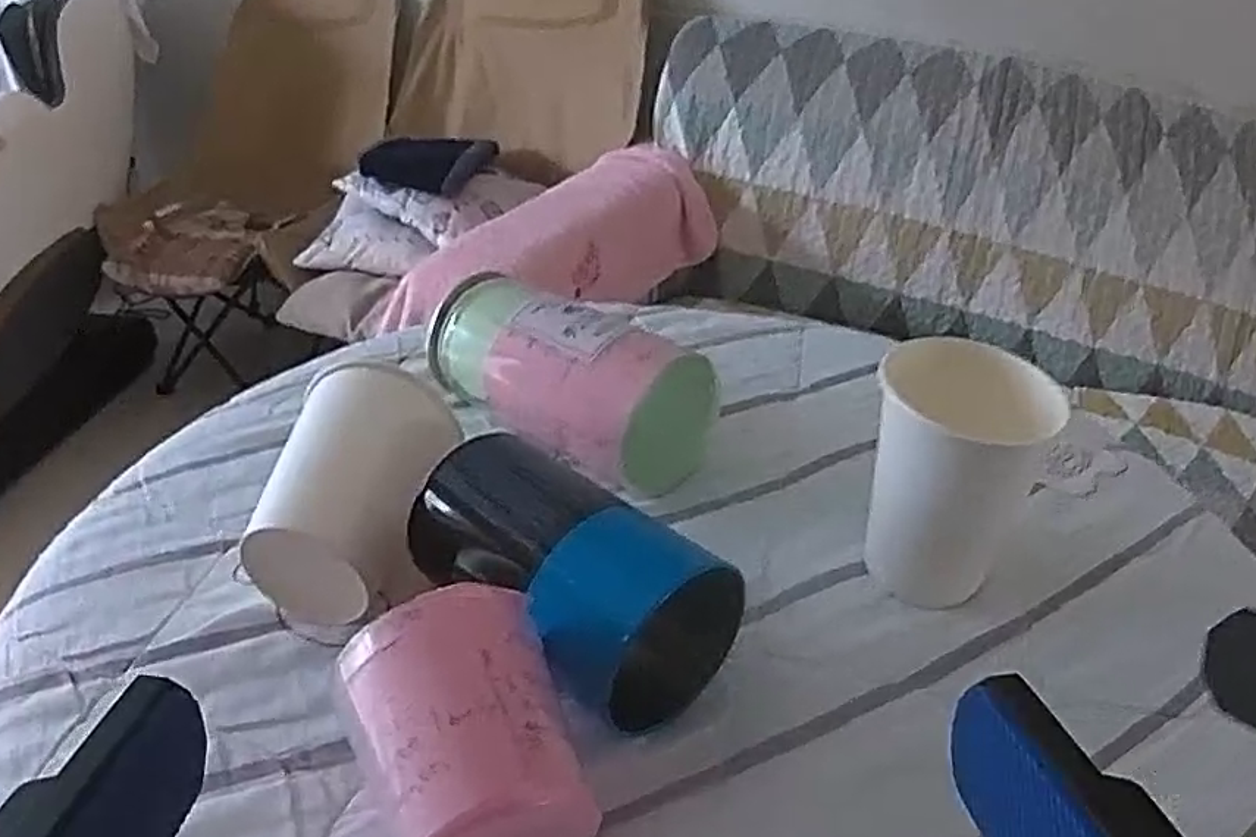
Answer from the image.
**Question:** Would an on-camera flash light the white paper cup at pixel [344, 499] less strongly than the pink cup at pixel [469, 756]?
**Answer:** yes

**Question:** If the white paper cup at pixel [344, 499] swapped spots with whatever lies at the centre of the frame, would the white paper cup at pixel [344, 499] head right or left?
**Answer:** right

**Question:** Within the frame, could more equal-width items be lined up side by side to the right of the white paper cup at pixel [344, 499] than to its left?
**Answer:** yes

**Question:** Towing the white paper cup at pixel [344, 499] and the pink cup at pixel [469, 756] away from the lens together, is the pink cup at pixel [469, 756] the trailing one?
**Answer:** yes

